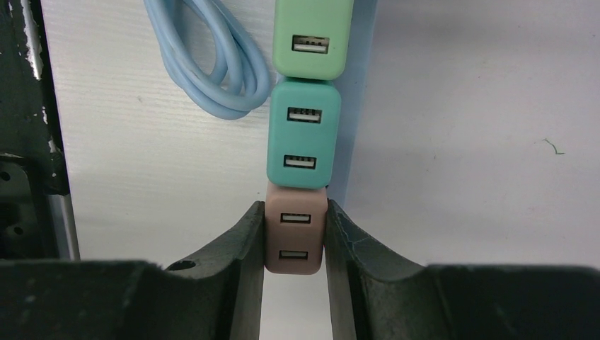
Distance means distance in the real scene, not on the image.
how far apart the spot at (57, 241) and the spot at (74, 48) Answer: 13.7 centimetres
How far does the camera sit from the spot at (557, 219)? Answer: 20.3 centimetres
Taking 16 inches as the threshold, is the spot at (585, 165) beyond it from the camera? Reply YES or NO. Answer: NO
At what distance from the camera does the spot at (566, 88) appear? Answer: 17.4 centimetres
